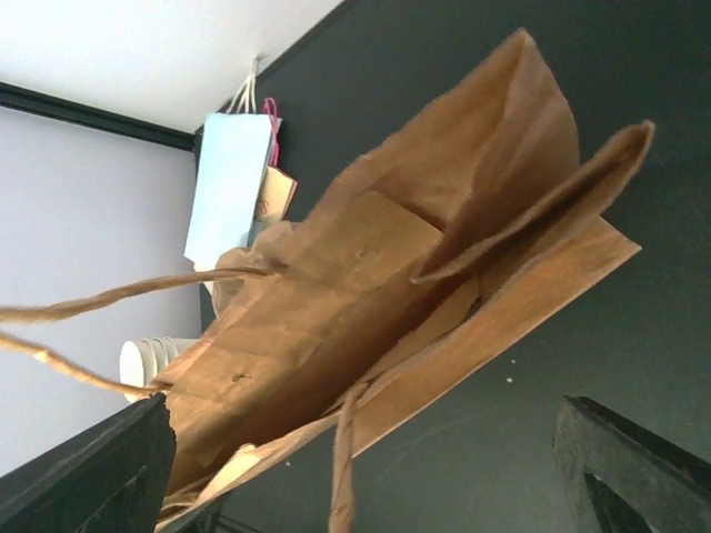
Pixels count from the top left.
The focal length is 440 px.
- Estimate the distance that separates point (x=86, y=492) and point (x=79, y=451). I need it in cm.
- 0.8cm
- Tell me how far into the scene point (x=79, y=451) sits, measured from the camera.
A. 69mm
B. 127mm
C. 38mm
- A
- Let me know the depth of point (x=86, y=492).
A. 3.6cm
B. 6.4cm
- B
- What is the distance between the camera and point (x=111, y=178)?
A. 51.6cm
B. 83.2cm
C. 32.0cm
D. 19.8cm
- B
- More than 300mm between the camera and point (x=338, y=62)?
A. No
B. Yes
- B
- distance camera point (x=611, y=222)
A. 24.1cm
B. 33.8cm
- B
